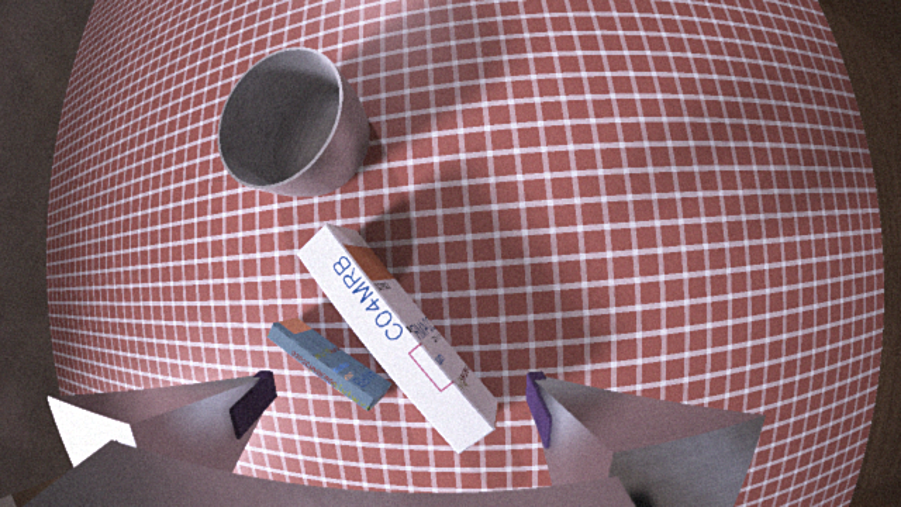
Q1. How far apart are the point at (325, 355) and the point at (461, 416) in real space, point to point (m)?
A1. 0.070

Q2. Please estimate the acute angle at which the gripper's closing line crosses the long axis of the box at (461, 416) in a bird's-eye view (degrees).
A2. 51

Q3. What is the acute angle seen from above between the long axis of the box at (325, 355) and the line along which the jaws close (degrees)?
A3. 32

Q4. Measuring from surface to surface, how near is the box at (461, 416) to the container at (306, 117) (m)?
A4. 0.020

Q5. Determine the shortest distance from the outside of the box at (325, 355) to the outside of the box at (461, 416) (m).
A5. 0.016

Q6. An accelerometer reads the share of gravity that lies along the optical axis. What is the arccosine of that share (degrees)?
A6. 9

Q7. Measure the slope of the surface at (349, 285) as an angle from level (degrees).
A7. 0

